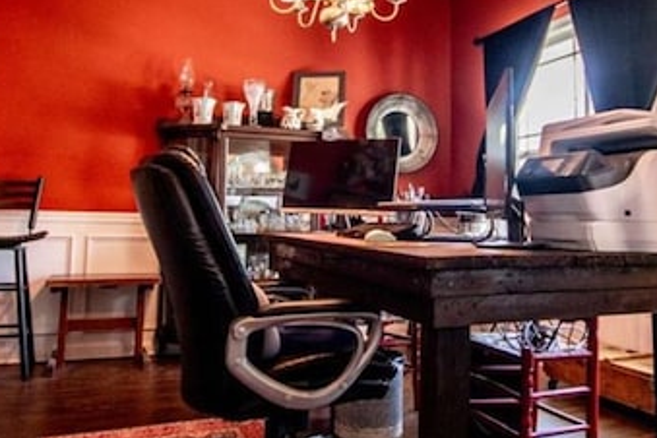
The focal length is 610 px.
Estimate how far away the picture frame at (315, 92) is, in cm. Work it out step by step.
Edge pixels: (291, 90), (344, 90)
Real size ≈ 39.6 cm
Size in pixels = 344 − 291 = 53 px
Depth = focal length × real size ÷ size in pixels = 610 × 39.6 ÷ 53 = 455.8 cm
